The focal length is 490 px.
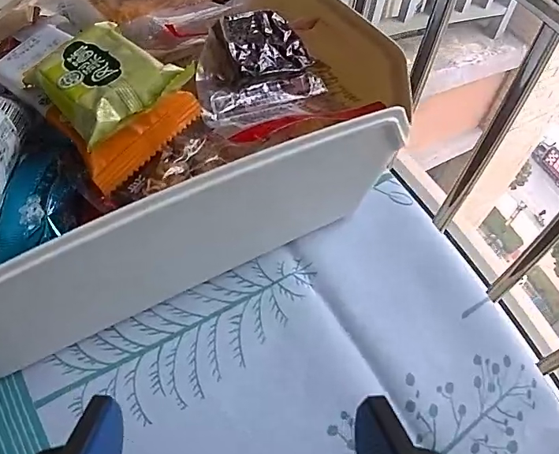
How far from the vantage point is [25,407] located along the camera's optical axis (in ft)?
0.62

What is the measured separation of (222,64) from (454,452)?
8.42 inches

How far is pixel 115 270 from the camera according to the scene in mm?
170

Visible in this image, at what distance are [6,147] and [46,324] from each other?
7.2 centimetres

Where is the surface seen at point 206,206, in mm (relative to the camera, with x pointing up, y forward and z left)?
(8, 169, 26)

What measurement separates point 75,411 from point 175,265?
0.08 meters

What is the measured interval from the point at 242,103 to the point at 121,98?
0.06 meters

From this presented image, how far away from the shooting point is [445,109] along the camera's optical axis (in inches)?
54.58

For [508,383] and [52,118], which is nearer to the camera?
[52,118]

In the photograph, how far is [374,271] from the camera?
250 millimetres

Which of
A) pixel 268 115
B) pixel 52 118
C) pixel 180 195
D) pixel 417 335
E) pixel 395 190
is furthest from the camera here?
pixel 395 190

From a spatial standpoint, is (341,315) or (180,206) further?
(341,315)

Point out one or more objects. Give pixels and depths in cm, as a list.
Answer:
- green packet [102, 78]: 17.0 cm

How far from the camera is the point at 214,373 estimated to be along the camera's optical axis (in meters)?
0.21

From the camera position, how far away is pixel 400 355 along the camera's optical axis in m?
0.23

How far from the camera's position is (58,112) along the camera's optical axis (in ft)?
0.60

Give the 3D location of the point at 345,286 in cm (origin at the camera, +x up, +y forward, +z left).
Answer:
(-3.0, 24.3, -3.4)

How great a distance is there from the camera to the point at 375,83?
231 millimetres
